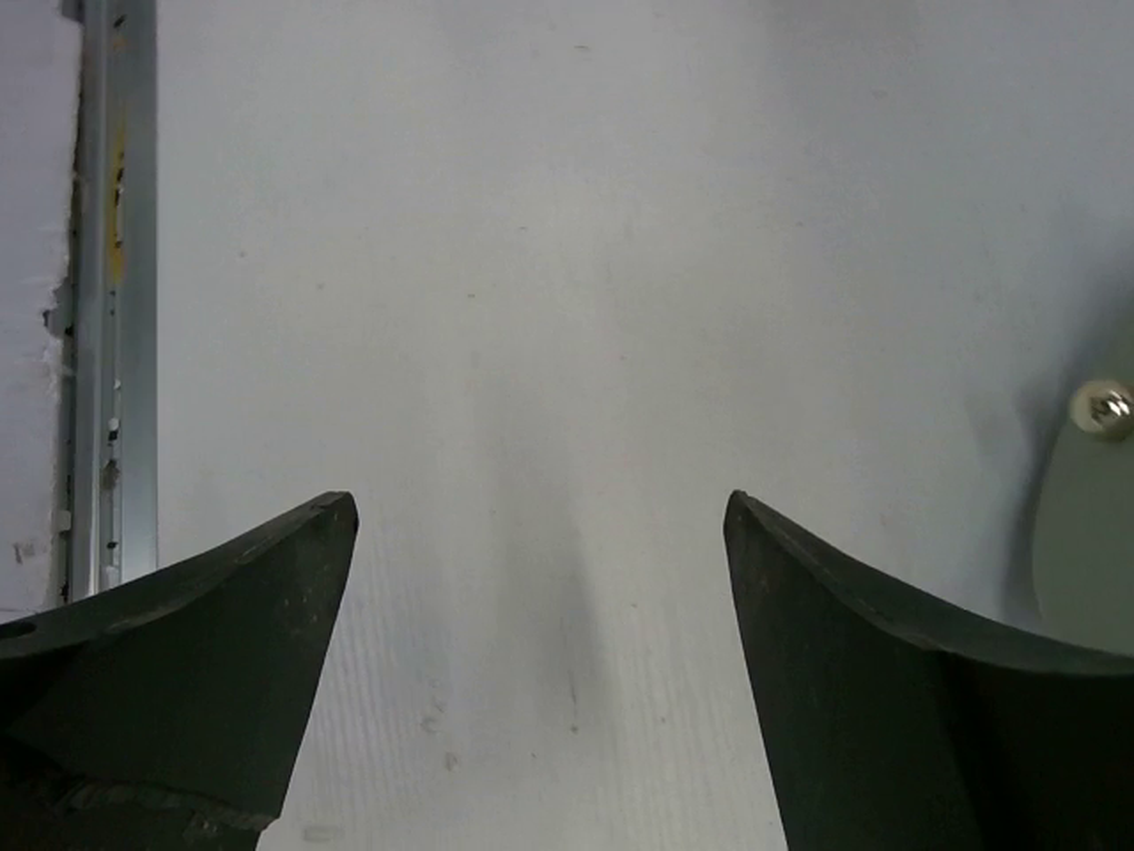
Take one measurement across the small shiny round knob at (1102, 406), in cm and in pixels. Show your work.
Real size ≈ 2.2 cm
Endpoints: (1102, 380), (1102, 438)
Apparent size = 438 − 380 = 58 px
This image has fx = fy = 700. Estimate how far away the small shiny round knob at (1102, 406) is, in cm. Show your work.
Distance = focal length × real size ÷ apparent size = 700 × 2.2 ÷ 58 = 26.6 cm
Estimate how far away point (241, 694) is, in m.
0.100
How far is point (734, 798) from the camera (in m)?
0.266
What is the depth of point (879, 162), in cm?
34.1
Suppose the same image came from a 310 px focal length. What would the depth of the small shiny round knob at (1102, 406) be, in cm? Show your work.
Distance = focal length × real size ÷ apparent size = 310 × 2.2 ÷ 58 = 11.8 cm
